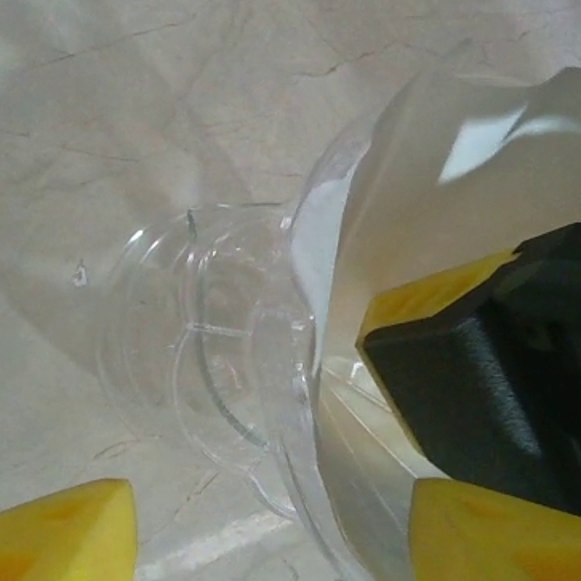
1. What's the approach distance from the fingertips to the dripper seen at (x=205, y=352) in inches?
Around 6.3 in.
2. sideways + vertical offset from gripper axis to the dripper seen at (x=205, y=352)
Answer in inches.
Left 1.1 in / down 3.0 in.
